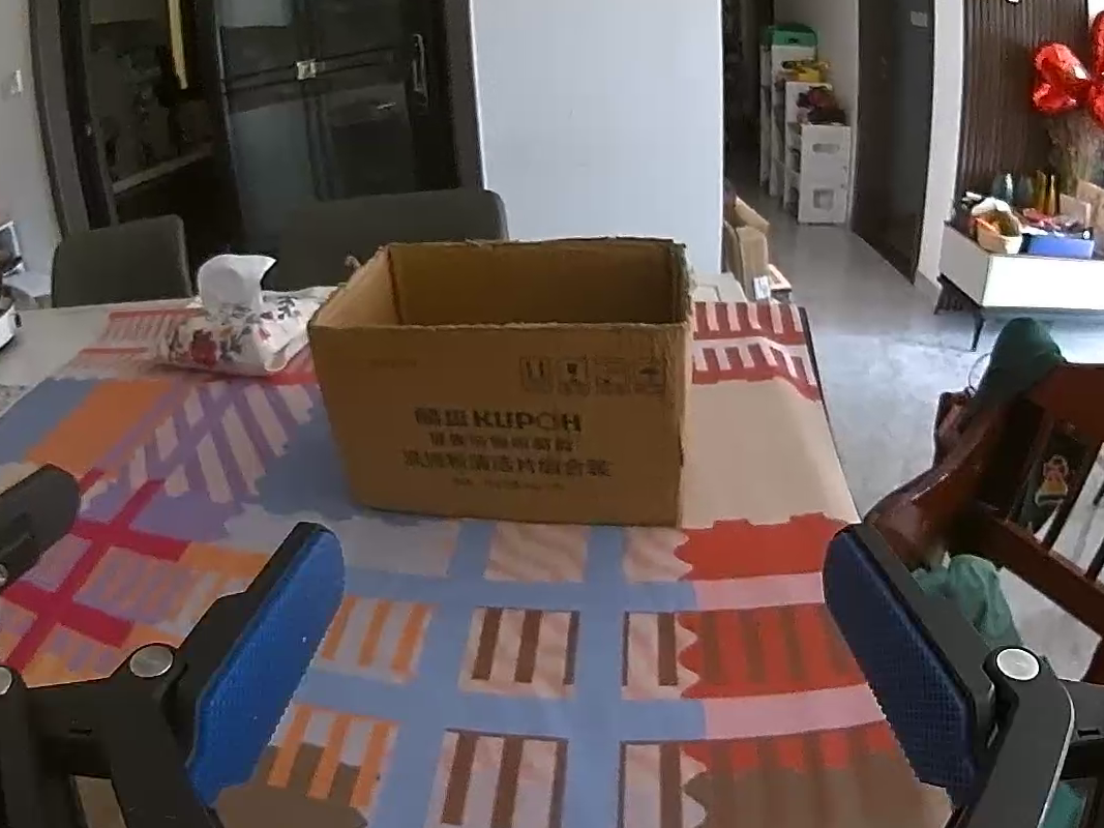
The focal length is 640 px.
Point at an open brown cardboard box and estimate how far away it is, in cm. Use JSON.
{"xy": [508, 392], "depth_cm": 36.1}
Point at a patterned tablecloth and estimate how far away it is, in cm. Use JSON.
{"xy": [534, 667], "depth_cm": 30.8}
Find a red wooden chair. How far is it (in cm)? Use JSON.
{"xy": [1054, 572], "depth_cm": 42.8}
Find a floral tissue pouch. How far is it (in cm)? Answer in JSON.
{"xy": [234, 335], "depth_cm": 59.6}
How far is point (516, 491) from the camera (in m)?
0.399
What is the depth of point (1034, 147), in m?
2.021
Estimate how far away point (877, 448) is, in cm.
161.1
